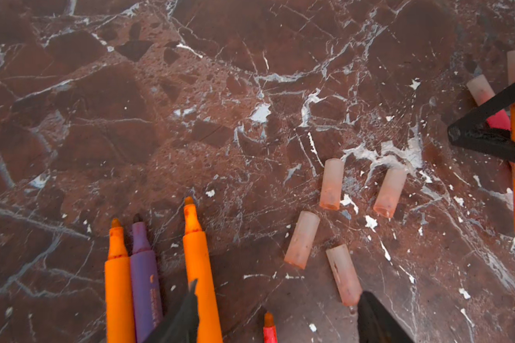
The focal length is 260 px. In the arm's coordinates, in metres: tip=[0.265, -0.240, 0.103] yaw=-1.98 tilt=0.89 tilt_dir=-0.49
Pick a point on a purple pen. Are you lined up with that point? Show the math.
Purple pen: at (145, 281)
Going straight down, the gripper lands at: (261, 297)
Error right in the picture ≈ -0.074 m
Error up in the picture ≈ 0.009 m
Picture right, in the arm's axes = (cos(yaw), sin(yaw)) = (cos(-1.98), sin(-1.98)) = (-0.398, -0.917)
Picture up, in the arm's axes = (-sin(yaw), cos(yaw)) = (0.917, -0.398)
Move = error right × picture right + error up × picture up = -0.074 × (-0.398, -0.917) + 0.009 × (0.917, -0.398) = (0.038, 0.064) m
Goal = tip + move = (0.265, -0.240) + (0.038, 0.064) = (0.303, -0.176) m
Distance to move = √(0.038² + 0.064²) = 0.074 m
Lined up (within 0.02 m)? 0.074 ≥ 0.02, so no
